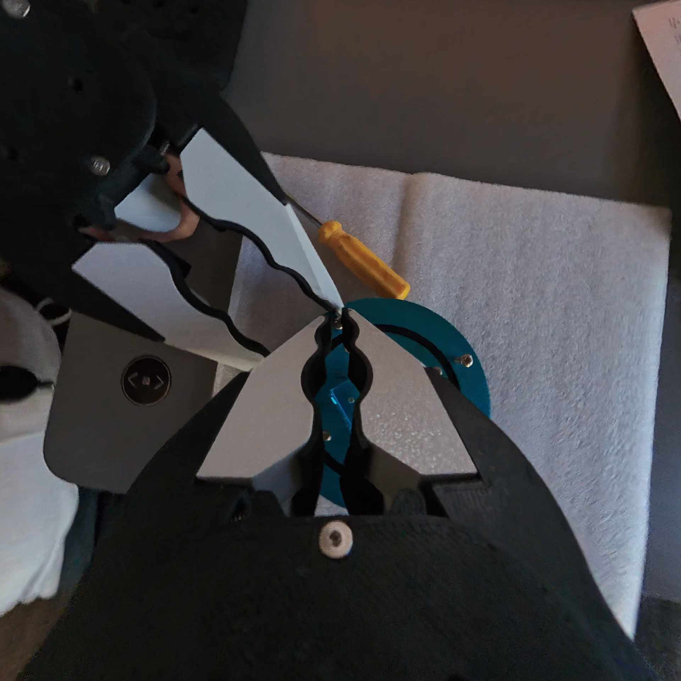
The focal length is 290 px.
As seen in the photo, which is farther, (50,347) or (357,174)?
(50,347)

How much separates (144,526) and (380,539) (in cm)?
4.5

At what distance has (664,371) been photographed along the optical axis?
0.184 meters

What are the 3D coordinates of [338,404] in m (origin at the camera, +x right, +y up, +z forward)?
(-0.001, -0.036, 0.159)

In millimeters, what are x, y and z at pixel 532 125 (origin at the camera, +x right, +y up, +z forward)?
(133, 149, 198)

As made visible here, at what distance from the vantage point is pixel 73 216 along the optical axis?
0.342 feet

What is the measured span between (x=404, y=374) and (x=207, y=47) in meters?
0.256

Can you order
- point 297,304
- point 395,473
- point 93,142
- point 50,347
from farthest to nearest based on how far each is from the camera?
point 50,347
point 297,304
point 93,142
point 395,473

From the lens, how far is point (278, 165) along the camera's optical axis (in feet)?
0.662

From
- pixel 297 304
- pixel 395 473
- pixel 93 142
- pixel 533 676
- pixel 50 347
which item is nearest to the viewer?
pixel 533 676

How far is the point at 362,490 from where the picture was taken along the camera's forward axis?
0.522 ft

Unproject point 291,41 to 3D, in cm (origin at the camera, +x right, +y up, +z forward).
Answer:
(-3.6, 22.0, 21.0)

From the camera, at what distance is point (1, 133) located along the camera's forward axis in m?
0.091

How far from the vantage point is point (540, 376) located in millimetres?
183

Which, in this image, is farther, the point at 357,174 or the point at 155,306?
the point at 357,174

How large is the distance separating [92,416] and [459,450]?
237mm

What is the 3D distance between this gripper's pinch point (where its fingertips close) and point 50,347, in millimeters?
316

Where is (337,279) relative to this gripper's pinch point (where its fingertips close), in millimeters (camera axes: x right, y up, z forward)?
(0, 28, 40)

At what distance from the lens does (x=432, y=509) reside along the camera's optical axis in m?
0.060

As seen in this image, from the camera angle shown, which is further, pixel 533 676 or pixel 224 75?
pixel 224 75

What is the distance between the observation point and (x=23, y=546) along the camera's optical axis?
242 millimetres

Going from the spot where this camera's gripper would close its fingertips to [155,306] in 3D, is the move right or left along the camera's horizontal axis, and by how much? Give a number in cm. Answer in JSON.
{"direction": "left", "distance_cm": 7.6}

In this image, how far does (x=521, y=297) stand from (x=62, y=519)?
438 mm

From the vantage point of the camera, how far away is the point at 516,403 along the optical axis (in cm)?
18.2

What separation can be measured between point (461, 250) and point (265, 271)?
0.133 m

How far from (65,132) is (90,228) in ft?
0.108

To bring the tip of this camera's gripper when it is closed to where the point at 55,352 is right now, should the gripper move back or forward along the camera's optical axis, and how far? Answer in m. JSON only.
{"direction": "forward", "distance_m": 0.133}
